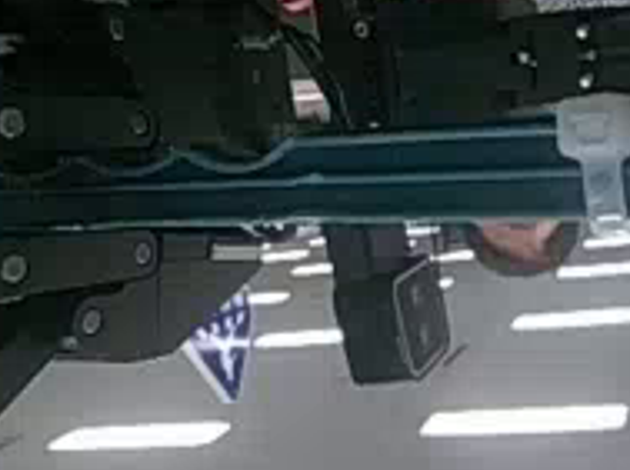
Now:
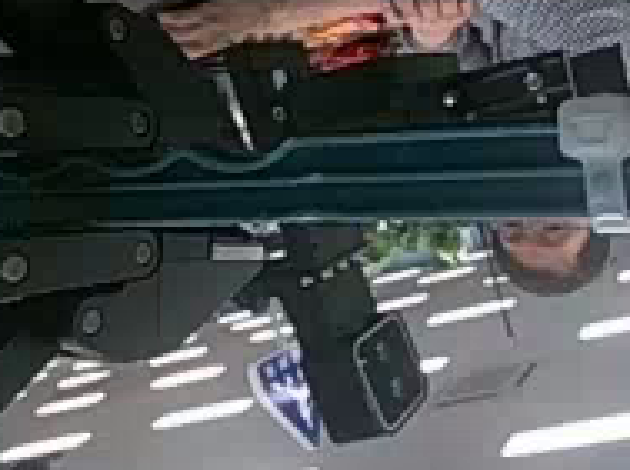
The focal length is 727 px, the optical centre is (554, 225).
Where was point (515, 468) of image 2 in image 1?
[434, 448]
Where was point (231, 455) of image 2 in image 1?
[138, 398]
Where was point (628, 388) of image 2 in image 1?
[555, 383]
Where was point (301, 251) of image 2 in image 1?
hidden
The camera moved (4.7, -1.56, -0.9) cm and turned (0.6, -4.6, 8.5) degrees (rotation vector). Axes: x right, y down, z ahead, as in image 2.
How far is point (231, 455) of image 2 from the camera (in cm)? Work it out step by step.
Match in image 1: (138, 398)
Lens distortion: small
Corrected for the turn = (138, 398) rotated by (-0.6, 4.6, -8.5) degrees = (240, 452)
Parallax in x = 240 - 231 = 9 px, too small to triangulate
Depth by eye: about 392.9 cm
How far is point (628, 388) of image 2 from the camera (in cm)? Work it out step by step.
Match in image 1: (555, 383)
Lens distortion: small
Corrected for the turn = (555, 383) rotated by (-0.6, 4.6, -8.5) degrees = (637, 385)
Parallax in x = 637 - 628 = 9 px, too small to triangulate
Depth by eye: about 359.3 cm
